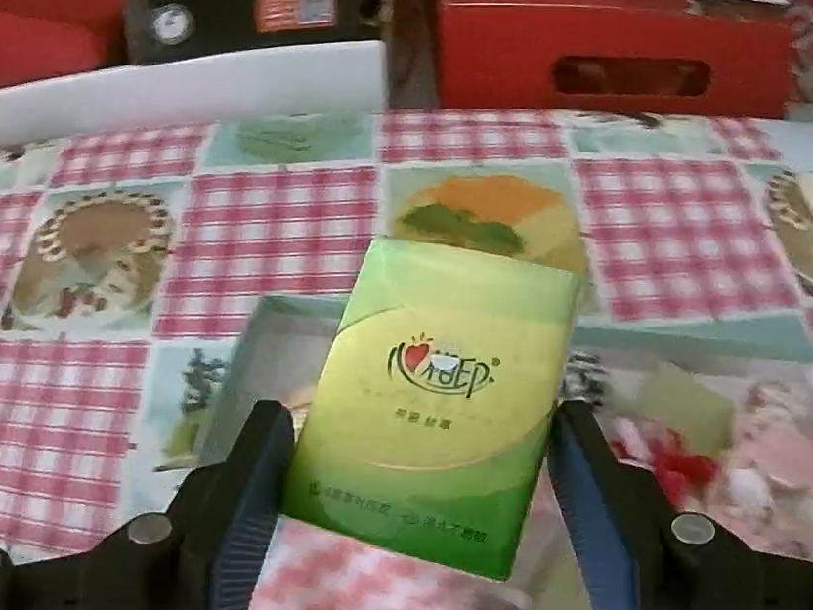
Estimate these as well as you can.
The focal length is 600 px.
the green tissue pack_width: 4cm
